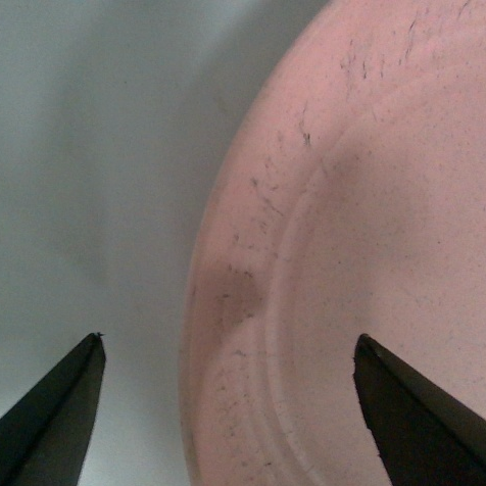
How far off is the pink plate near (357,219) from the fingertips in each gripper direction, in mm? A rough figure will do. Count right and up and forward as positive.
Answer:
(41, 19, 28)
